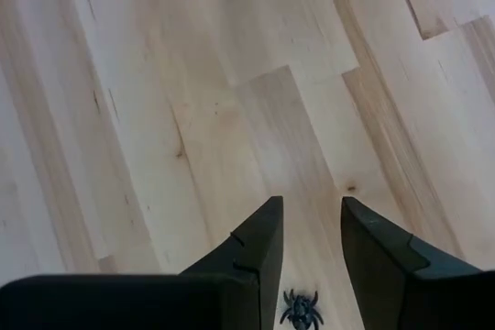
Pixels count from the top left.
What left-right and up-down translation of the end effector aligns it with the small black toy spider at column 300, row 309, leaving depth alone?
Left: 0.4 centimeters and down: 10.0 centimeters.
